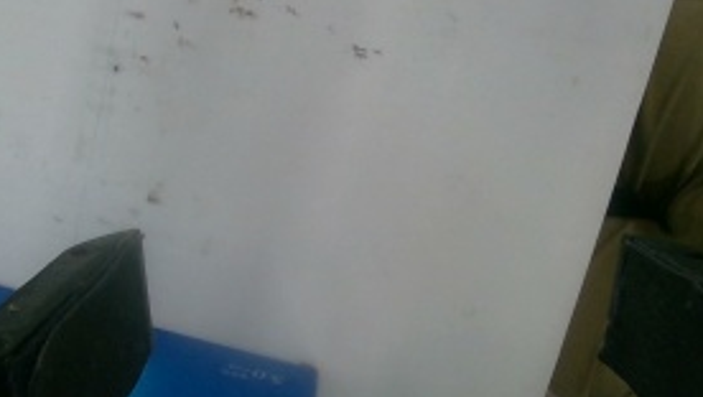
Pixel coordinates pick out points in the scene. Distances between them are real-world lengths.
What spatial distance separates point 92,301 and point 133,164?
0.838 ft

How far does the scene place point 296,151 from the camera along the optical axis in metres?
0.315

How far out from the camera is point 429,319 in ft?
1.080

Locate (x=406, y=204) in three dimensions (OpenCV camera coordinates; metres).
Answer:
(0.031, 0.004, 0.322)

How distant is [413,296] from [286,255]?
7.9 centimetres

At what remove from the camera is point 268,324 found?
1.061 feet

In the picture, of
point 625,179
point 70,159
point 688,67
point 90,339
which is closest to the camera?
point 90,339

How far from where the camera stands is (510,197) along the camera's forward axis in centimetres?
32.5

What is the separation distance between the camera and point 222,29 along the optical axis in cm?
30.7

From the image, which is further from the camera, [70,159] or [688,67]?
[688,67]

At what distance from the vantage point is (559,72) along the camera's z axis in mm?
320

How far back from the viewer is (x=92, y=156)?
0.309m

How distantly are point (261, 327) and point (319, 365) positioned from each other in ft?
0.138

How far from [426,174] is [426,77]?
0.054m

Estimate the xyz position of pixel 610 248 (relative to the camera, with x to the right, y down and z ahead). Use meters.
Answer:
(0.228, 0.044, 0.499)

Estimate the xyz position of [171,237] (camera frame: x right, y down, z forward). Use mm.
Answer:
(-105, 23, 316)

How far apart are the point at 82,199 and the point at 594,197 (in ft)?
0.975

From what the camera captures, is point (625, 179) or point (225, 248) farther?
point (625, 179)

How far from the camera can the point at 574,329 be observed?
1.585 ft

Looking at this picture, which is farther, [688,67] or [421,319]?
[688,67]

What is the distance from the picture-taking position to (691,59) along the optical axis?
44.6cm

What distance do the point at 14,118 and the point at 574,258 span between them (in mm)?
335

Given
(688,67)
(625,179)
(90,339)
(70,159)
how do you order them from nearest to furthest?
(90,339) → (70,159) → (688,67) → (625,179)
